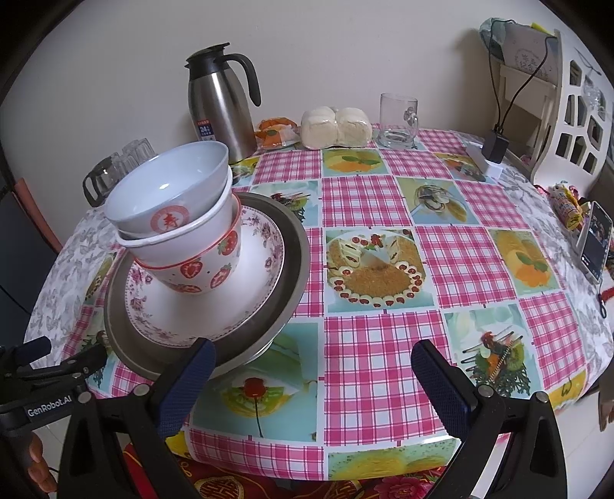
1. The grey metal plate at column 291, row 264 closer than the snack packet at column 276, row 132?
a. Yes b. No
a.
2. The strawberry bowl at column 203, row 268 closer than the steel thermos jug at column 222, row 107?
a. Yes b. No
a.
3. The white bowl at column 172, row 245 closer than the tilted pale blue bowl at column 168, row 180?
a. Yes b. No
a.
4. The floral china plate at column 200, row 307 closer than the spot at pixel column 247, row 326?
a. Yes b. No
b.
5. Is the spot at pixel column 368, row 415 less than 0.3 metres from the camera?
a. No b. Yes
b.
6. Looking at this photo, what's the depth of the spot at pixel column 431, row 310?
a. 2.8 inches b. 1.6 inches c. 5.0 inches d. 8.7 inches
d.
